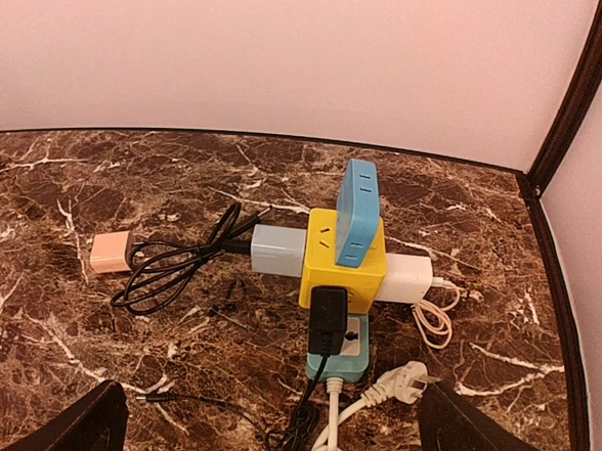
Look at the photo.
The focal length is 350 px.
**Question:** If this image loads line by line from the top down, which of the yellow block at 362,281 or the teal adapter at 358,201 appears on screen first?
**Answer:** the teal adapter

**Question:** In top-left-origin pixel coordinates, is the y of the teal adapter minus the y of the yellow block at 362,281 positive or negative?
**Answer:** negative

